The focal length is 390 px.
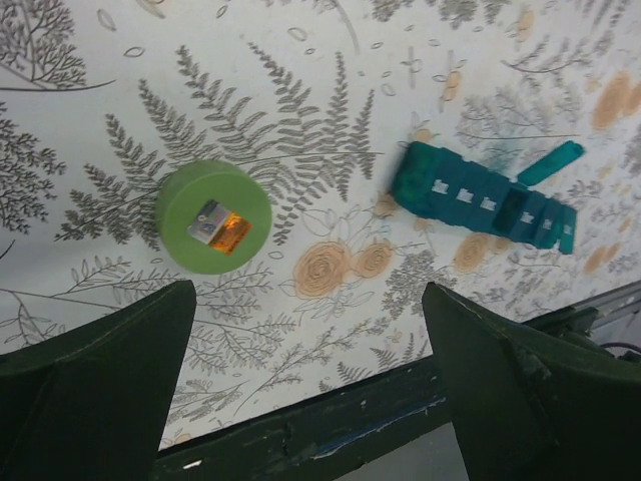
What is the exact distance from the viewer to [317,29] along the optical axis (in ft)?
0.560

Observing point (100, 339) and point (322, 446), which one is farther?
point (322, 446)

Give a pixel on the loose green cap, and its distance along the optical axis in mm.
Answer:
[213, 216], 167 mm

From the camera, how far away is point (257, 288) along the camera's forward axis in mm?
220

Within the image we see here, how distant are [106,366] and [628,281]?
0.715m

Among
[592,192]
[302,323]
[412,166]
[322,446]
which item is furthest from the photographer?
[592,192]

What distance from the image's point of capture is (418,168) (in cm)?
22.0

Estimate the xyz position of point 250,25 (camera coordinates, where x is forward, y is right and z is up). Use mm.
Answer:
(156, -25, 88)

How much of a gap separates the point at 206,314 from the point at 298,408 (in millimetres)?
133

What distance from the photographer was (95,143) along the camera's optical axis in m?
0.147

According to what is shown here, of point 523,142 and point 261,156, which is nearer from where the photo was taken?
point 261,156

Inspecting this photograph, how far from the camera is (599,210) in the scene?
0.410 m

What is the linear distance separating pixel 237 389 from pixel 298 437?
0.100m

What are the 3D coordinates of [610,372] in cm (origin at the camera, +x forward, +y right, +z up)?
(6.5, 5.0, -2.2)

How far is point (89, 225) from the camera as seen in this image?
0.160 meters

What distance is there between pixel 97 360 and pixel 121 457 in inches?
1.14

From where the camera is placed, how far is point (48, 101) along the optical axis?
0.134 metres

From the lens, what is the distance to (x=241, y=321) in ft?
0.739
